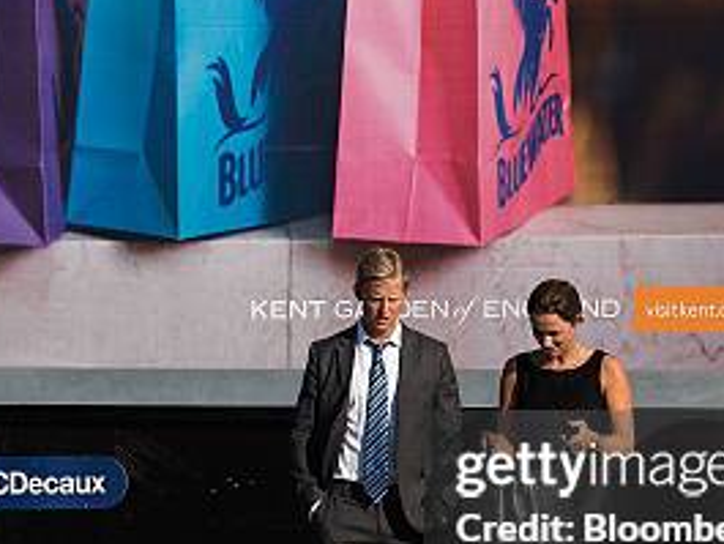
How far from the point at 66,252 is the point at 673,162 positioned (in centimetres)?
194

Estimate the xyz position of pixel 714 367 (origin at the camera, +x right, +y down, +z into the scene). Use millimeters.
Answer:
(1055, 286, 19983)

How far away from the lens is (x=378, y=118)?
2021 centimetres

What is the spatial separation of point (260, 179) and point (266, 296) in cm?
36

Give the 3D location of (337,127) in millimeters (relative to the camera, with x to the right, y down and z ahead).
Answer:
(-75, -441, 20347)

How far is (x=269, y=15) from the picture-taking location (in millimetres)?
20440

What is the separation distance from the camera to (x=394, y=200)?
20208 millimetres

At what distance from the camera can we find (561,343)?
64.0 ft

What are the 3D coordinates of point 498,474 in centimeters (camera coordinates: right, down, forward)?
(42, 62, 2032)

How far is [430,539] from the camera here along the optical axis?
67.0 feet

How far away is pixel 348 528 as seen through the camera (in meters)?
19.9

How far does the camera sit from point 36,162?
20647 millimetres

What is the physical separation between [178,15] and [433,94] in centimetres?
86

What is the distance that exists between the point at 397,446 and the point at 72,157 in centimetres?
151

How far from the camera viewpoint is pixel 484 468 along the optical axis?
66.8 feet

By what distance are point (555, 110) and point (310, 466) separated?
134 centimetres

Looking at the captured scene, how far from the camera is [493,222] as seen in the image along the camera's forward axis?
66.2ft

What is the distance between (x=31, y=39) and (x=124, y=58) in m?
0.35
